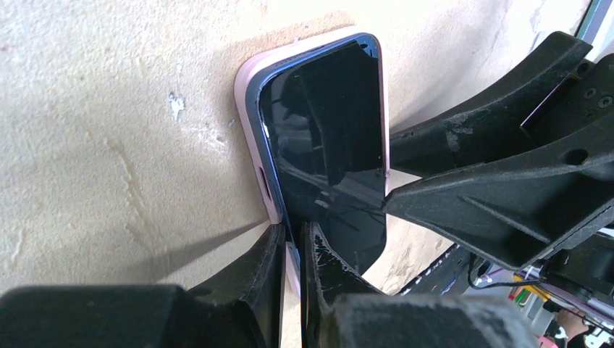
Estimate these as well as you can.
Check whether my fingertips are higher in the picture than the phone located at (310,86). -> no
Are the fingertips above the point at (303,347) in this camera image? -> yes
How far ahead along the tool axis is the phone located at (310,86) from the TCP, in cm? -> about 2.9 cm
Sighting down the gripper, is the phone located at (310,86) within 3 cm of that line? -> no
